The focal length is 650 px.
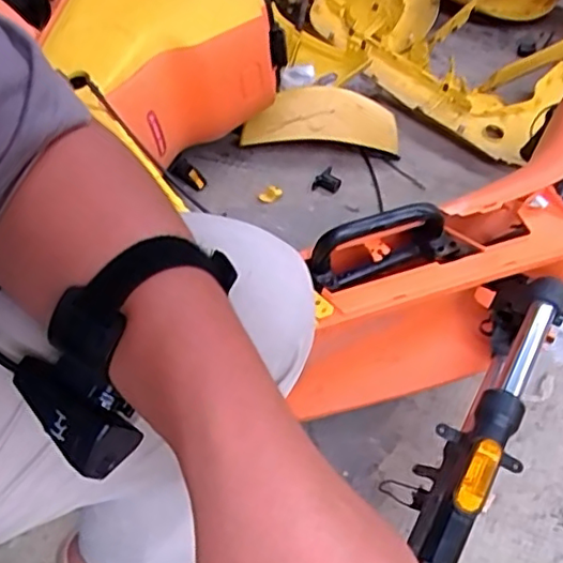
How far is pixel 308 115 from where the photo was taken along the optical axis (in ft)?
3.888

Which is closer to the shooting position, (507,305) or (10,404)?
(10,404)

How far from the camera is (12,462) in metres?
0.365

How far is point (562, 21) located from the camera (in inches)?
83.00

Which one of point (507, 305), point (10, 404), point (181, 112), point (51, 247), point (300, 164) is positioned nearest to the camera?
point (51, 247)

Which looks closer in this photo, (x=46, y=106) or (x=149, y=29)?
(x=46, y=106)

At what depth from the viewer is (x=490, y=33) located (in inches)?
67.55

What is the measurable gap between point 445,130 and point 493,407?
85.1 cm

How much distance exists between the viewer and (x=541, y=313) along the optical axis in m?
0.700

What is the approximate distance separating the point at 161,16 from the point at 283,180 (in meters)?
0.360

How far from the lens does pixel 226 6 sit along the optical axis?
90.8cm

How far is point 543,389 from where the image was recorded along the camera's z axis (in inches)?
37.46

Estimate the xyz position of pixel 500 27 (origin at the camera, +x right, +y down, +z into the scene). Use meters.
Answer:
(0.578, -0.672, 1.734)

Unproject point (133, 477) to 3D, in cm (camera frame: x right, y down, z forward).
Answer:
(-9.3, 12.3, 40.4)

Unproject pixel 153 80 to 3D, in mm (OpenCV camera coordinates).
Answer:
(-203, -319, 1030)

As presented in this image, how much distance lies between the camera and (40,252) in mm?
301

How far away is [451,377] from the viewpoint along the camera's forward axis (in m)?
0.864

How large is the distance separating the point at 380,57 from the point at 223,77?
51.5 centimetres

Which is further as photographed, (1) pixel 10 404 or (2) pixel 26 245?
(1) pixel 10 404

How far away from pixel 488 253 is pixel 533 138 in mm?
664

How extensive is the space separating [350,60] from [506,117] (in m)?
0.374

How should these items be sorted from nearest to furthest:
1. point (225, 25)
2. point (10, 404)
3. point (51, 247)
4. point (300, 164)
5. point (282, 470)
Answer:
point (282, 470) → point (51, 247) → point (10, 404) → point (225, 25) → point (300, 164)

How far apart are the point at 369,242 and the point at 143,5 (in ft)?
1.803
